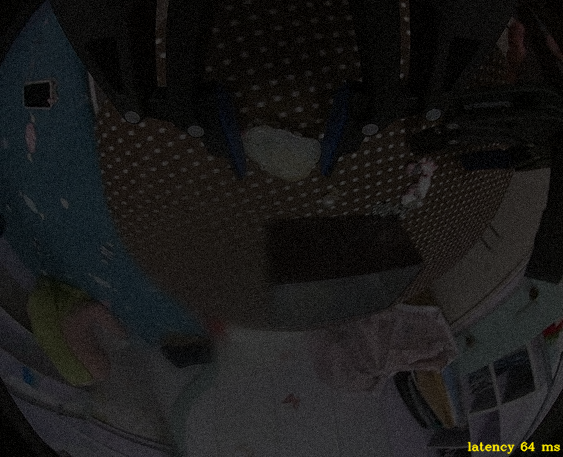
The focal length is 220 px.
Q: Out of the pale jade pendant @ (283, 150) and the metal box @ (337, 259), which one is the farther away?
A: The metal box
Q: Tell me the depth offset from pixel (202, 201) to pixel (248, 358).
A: Roughly 1.161 metres
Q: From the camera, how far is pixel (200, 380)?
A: Roughly 1.141 metres
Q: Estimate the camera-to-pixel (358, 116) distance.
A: Roughly 0.071 metres
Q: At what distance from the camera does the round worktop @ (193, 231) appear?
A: Roughly 0.199 metres
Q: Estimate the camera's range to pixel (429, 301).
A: Roughly 0.903 metres
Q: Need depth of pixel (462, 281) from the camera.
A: Roughly 0.721 metres
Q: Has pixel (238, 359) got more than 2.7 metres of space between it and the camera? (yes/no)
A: No
